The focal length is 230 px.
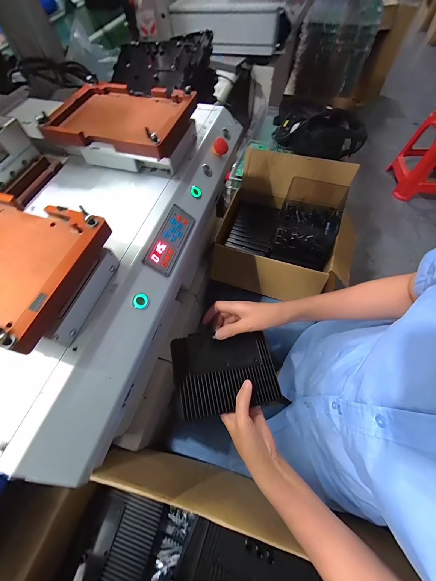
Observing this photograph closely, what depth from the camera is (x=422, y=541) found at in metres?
0.191

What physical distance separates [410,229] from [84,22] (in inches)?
92.34

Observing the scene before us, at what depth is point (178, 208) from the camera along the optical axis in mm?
369

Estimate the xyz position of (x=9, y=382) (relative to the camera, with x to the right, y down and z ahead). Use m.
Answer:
(-0.236, 0.103, 0.262)

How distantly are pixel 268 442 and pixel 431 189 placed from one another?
65.45 inches

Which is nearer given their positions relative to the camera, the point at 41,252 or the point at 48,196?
the point at 41,252

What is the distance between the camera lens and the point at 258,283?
25.67 inches

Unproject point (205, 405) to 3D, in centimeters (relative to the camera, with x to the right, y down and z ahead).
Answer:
(-2.1, 17.8, 36.9)

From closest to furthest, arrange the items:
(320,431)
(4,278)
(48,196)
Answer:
(4,278) < (48,196) < (320,431)

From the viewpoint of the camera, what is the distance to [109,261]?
297 millimetres

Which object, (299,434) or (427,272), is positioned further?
(299,434)

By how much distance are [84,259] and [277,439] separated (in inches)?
20.30

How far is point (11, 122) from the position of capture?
337 millimetres

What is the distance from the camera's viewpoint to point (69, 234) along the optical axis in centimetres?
26.9

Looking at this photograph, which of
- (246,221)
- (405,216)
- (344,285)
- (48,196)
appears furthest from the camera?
(405,216)

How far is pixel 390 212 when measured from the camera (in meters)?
1.430

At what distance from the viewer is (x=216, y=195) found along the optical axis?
0.495 m

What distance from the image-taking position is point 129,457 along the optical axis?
486 mm

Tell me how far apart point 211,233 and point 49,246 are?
62.1 centimetres

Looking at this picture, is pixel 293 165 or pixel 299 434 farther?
pixel 293 165

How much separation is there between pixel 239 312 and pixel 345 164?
478mm

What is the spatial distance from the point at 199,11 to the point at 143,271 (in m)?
0.992

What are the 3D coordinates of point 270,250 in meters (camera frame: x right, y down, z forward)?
(0.150, -0.116, 0.667)
